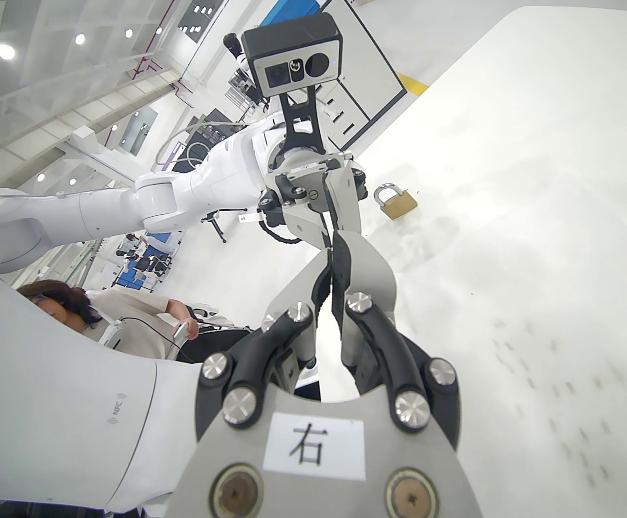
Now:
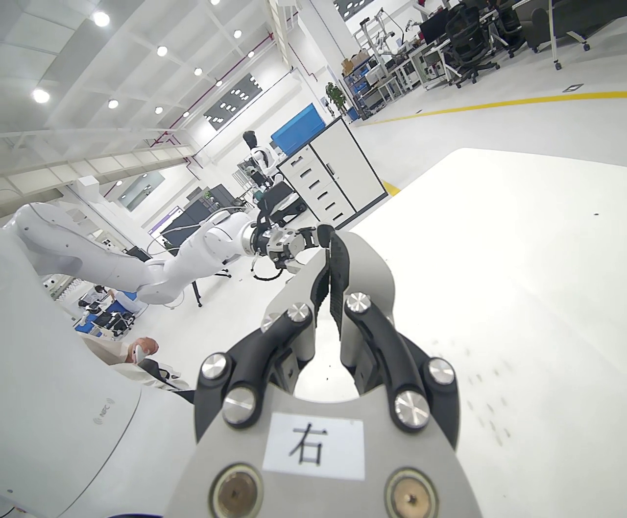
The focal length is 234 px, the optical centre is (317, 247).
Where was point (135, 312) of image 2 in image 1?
[170, 253]
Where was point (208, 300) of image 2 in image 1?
[230, 235]
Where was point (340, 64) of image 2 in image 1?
out of view
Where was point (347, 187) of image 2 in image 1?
[356, 89]
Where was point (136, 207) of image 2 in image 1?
[139, 150]
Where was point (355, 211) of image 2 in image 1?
[368, 119]
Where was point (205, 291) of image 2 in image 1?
[227, 226]
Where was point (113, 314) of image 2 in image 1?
[151, 257]
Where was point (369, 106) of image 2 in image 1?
out of view
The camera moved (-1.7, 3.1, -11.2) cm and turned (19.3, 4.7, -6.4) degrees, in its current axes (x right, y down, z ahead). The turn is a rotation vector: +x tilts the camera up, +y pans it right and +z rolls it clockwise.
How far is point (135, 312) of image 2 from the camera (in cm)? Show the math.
Match in image 1: (170, 253)
Lens distortion: too large to triangulate
Estimated depth ≈ 526.7 cm
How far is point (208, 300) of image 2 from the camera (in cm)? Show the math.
Match in image 1: (230, 235)
Lens distortion: small
Without the rotation = (230, 235) rotated by (-19.3, -4.7, 6.4) degrees = (201, 305)
Parallax in x = 201 − 208 = -7 px, too small to triangulate
Estimated depth ≈ 380.1 cm
